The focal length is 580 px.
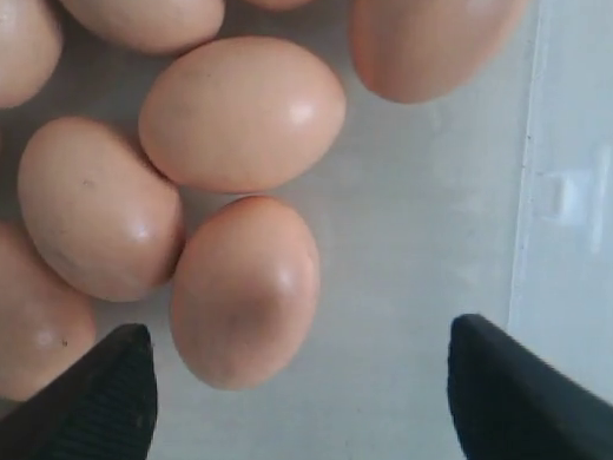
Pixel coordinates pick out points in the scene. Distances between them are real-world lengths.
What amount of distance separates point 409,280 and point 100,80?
12.5 cm

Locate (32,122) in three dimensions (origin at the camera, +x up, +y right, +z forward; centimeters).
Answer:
(3.7, -9.5, 19.8)

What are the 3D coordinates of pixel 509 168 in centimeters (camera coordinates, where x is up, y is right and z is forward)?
(2.0, 6.5, 18.9)

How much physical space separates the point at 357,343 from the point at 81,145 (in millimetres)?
111

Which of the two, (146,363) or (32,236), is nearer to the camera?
(146,363)

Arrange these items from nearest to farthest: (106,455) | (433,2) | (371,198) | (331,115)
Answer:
(106,455) → (433,2) → (331,115) → (371,198)

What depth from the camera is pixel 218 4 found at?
15.5 centimetres

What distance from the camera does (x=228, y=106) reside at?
14.6 cm

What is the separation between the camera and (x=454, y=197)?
192 millimetres

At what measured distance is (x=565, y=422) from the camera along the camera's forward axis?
0.262 feet

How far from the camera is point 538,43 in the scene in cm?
18.1

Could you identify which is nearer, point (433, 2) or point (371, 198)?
point (433, 2)

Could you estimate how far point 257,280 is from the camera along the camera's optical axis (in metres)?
0.156

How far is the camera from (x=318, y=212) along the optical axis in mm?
197

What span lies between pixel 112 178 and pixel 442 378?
127 millimetres

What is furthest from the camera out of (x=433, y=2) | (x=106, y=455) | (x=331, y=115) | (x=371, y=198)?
(x=371, y=198)

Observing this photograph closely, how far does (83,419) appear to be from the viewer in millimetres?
87

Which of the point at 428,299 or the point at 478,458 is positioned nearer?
the point at 478,458

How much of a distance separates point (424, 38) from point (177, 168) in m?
0.072

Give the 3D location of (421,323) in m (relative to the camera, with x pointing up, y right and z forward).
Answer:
(-0.032, 0.039, 0.201)

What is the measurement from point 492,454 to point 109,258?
0.355ft

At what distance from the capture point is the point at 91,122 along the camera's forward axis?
0.547ft

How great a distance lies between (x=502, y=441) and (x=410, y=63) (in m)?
0.087
